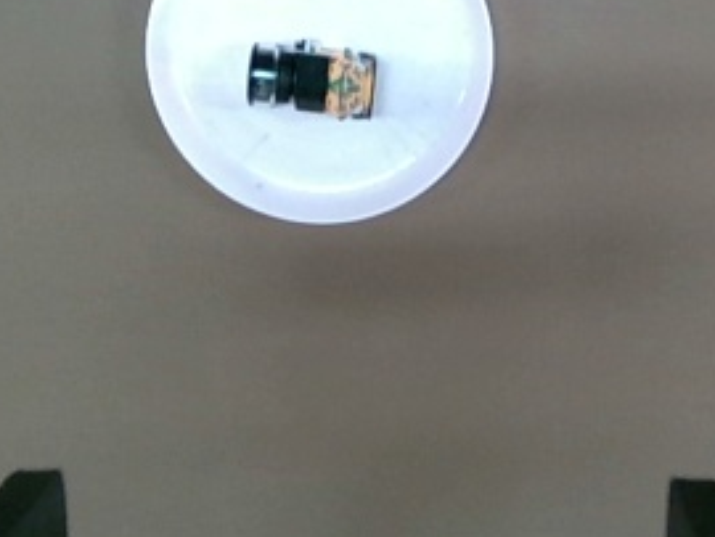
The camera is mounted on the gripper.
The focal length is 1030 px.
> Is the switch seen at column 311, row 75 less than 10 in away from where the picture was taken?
No.
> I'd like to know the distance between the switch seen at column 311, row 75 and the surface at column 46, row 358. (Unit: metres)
About 0.237 m apart.
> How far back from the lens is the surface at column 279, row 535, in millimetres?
It's about 655 mm away.
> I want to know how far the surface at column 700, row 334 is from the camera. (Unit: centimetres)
Somewhere near 60.2 cm.
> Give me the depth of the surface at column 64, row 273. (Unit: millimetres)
About 608 mm.
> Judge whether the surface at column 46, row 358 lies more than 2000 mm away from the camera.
No.
